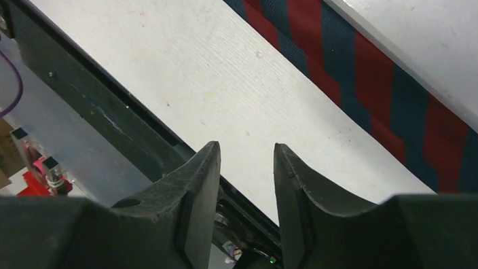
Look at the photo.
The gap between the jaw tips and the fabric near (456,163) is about 130 millimetres.
